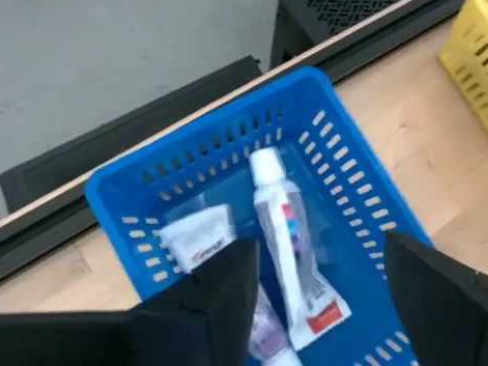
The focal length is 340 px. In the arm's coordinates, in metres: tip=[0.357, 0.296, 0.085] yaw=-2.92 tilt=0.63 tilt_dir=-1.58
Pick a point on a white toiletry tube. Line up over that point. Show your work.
White toiletry tube: at (286, 242)
Spot straight below the gripper: (290, 251)
Gap right in the image: about -0.002 m
Gap up in the image: about 0.005 m
Image right, in the arm's axes = (cos(yaw), sin(yaw)) = (cos(-2.92), sin(-2.92)) = (-0.976, -0.220)
Image up, in the arm's axes = (-sin(yaw), cos(yaw)) = (0.220, -0.976)
Move = gap right * image right + gap up * image up = -0.002 * (-0.976, -0.220) + 0.005 * (0.220, -0.976) = (0.003, -0.004) m
Goal = tip + move = (0.357, 0.296) + (0.003, -0.004) = (0.360, 0.292) m
Distance to move = sqrt(0.003^2 + (-0.004)^2) = 0.005 m
Lined up to begin with (within 0.02 m)? 0.005 < 0.02, so yes
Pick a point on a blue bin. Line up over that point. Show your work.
Blue bin: at (162, 200)
Spot straight below the gripper: (290, 251)
Gap right in the image: about -0.065 m
Gap up in the image: about 0.026 m
Image right, in the arm's axes = (cos(yaw), sin(yaw)) = (cos(-2.92), sin(-2.92)) = (-0.976, -0.220)
Image up, in the arm's axes = (-sin(yaw), cos(yaw)) = (0.220, -0.976)
Move = gap right * image right + gap up * image up = -0.065 * (-0.976, -0.220) + 0.026 * (0.220, -0.976) = (0.069, -0.011) m
Goal = tip + move = (0.357, 0.296) + (0.069, -0.011) = (0.426, 0.285) m
Distance to move = sqrt(0.069^2 + (-0.011)^2) = 0.070 m
Lined up to begin with (within 0.02 m)? 0.070 >= 0.02, so no
